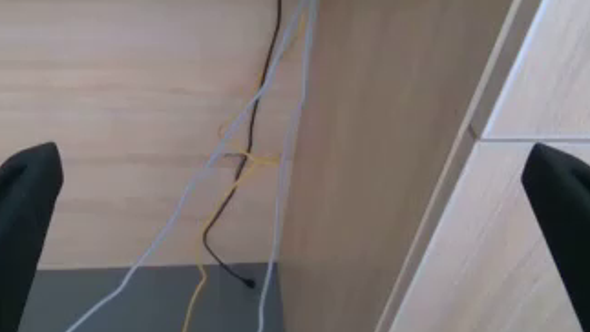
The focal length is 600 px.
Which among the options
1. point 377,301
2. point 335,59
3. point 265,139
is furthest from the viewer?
point 265,139

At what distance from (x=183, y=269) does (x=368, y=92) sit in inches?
31.46

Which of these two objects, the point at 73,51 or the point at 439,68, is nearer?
the point at 439,68

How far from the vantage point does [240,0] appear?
0.88 metres

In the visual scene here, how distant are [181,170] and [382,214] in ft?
1.95

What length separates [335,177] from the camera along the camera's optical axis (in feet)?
2.58

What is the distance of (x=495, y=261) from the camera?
20.74 inches

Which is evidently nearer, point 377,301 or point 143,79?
point 377,301

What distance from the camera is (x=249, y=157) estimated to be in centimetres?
110.4

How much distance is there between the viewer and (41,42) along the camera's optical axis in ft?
2.93

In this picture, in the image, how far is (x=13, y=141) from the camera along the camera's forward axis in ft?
3.34

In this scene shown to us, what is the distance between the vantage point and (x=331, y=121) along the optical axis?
0.81 m

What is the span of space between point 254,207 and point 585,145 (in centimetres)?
82.2

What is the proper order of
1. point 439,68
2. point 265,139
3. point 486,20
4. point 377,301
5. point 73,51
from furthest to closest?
point 265,139 > point 73,51 > point 377,301 > point 439,68 > point 486,20

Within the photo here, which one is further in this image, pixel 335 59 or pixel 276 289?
pixel 276 289

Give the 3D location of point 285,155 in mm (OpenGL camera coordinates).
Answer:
(-15, 16, -1109)

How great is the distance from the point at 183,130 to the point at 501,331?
625 mm

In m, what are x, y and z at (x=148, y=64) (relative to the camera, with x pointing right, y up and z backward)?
(-0.226, 0.156, -0.941)

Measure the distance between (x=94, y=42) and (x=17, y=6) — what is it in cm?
11.6

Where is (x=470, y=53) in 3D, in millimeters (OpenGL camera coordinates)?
(114, 72, -405)

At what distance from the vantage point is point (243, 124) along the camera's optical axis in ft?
3.44

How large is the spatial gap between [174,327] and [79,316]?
19.7 cm

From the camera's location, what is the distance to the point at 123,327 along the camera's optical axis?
1.21m
